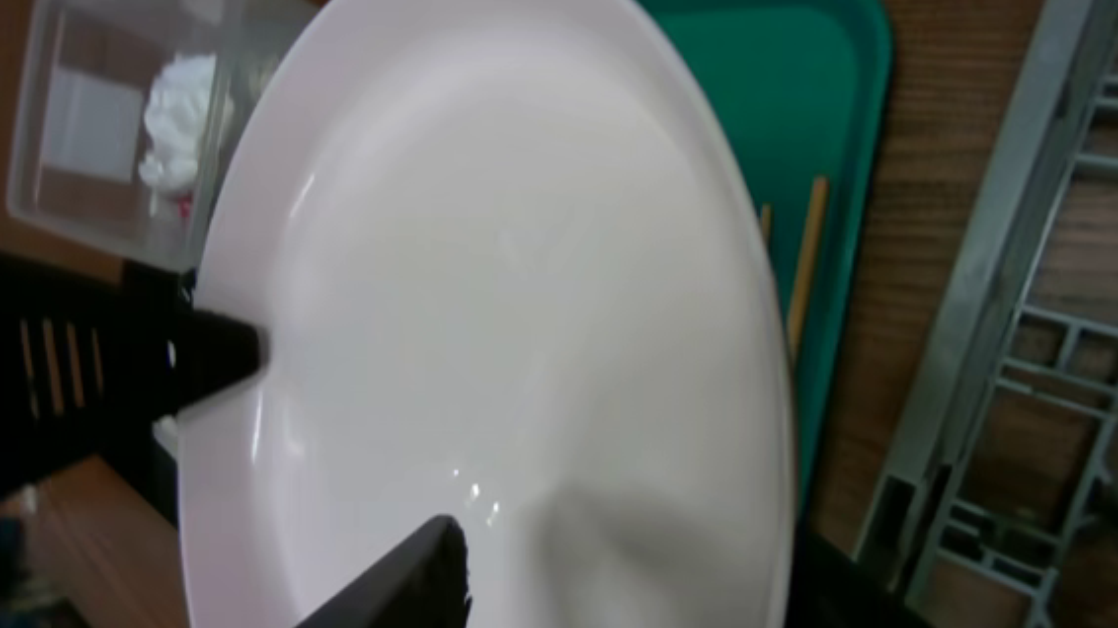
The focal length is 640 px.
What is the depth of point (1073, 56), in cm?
14.4
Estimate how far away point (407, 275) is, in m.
0.16
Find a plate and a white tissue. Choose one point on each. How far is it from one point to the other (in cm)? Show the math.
Plate: at (486, 251), depth ≈ 14.8 cm
White tissue: at (174, 119), depth ≈ 54.7 cm
Gap across the image ≈ 38.2 cm
Depth gap = 54.7 − 14.8 = 39.9 cm
Distance = √(gap across the image² + depth gap²) = √(38.2² + 39.9²) = 55.2 cm
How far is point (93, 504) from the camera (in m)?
0.65
